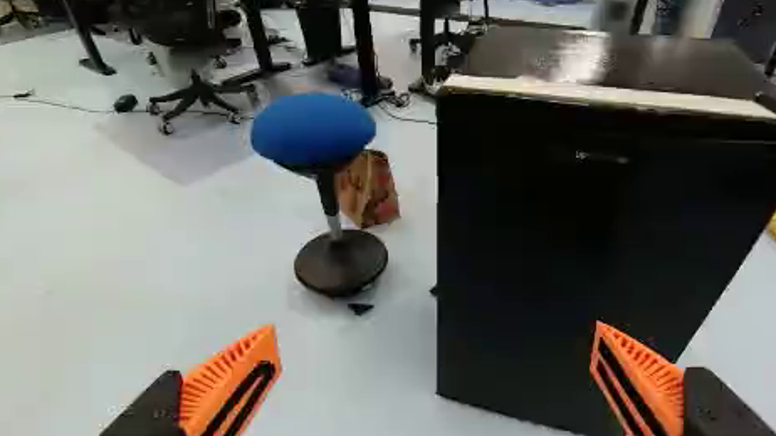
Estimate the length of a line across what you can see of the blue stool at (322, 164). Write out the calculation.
True size ≈ 57.6 cm
Edge pixels: (299, 94), (364, 286)
Apparent size = √((364 - 299)² + (286 - 94)²) = 203 px
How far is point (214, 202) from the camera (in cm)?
172.8
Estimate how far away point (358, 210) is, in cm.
154.8
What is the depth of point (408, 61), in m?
3.249
